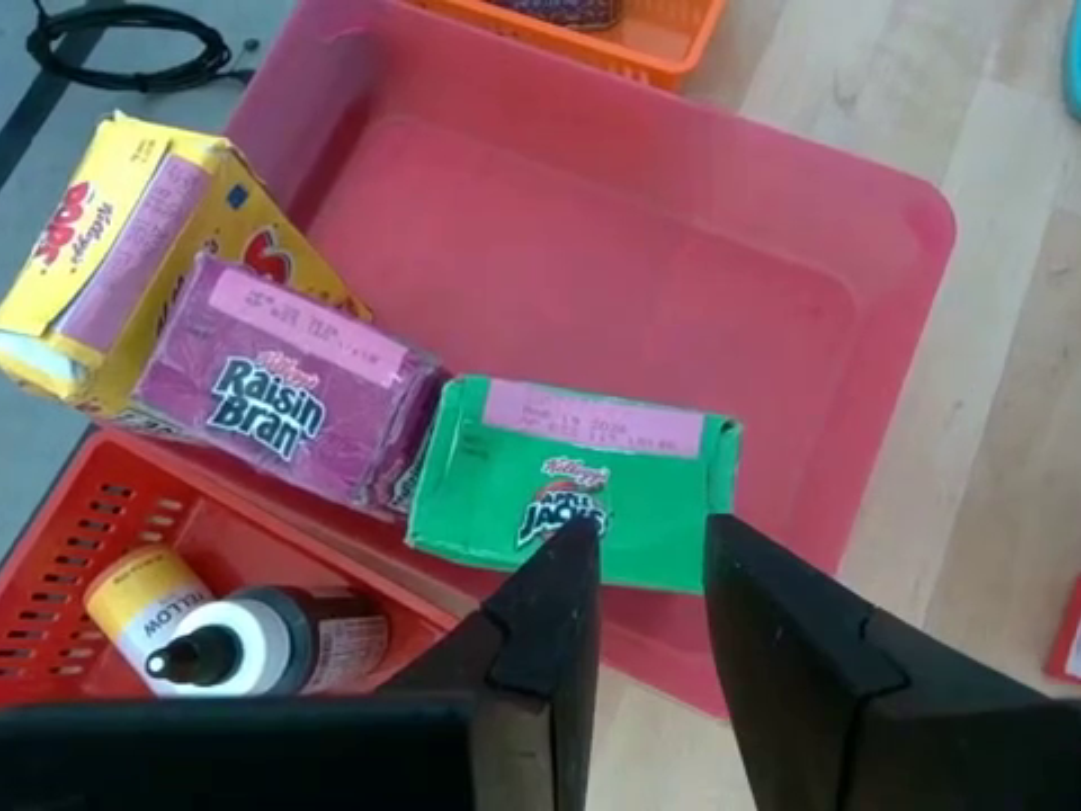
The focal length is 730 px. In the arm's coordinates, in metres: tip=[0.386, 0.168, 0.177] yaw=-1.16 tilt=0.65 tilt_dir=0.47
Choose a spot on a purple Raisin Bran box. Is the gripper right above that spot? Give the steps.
Purple Raisin Bran box: pixel (291, 388)
Going straight down, the gripper lands at: (636, 571)
Error right in the picture ≈ -0.083 m
Error up in the picture ≈ 0.045 m
Picture right, in the arm's axes = (cos(yaw), sin(yaw)) = (cos(-1.16), sin(-1.16)) = (0.399, -0.917)
Picture up, in the arm's axes = (-sin(yaw), cos(yaw)) = (0.917, 0.399)
Move = error right × picture right + error up × picture up = -0.083 × (0.399, -0.917) + 0.045 × (0.917, 0.399) = (0.008, 0.094) m
Goal = tip + move = (0.386, 0.168) + (0.008, 0.094) = (0.394, 0.262) m
Distance to move = √(0.008² + 0.094²) = 0.094 m
Lined up (within 0.02 m)? 0.094 ≥ 0.02, so no
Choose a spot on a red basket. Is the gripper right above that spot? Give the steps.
Red basket: pixel (55, 591)
Going straight down, the gripper lands at: (636, 571)
Error right in the picture ≈ -0.201 m
Error up in the picture ≈ 0.001 m
Picture right, in the arm's axes = (cos(yaw), sin(yaw)) = (cos(-1.16), sin(-1.16)) = (0.399, -0.917)
Picture up, in the arm's axes = (-sin(yaw), cos(yaw)) = (0.917, 0.399)
Move = error right × picture right + error up × picture up = -0.201 × (0.399, -0.917) + 0.001 × (0.917, 0.399) = (-0.079, 0.185) m
Goal = tip + move = (0.386, 0.168) + (-0.079, 0.185) = (0.307, 0.353) m
Distance to move = √((-0.079)² + 0.185²) = 0.201 m
Lined up (within 0.02 m)? 0.201 ≥ 0.02, so no
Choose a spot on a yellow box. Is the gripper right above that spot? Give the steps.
Yellow box: pixel (102, 255)
Going straight down, the gripper lands at: (636, 571)
Error right in the picture ≈ -0.130 m
Error up in the picture ≈ 0.076 m
Picture right, in the arm's axes = (cos(yaw), sin(yaw)) = (cos(-1.16), sin(-1.16)) = (0.399, -0.917)
Picture up, in the arm's axes = (-sin(yaw), cos(yaw)) = (0.917, 0.399)
Move = error right × picture right + error up × picture up = -0.130 × (0.399, -0.917) + 0.076 × (0.917, 0.399) = (0.018, 0.150) m
Goal = tip + move = (0.386, 0.168) + (0.018, 0.150) = (0.404, 0.318) m
Distance to move = √(0.018² + 0.150²) = 0.151 m
Lined up (within 0.02 m)? 0.151 ≥ 0.02, so no
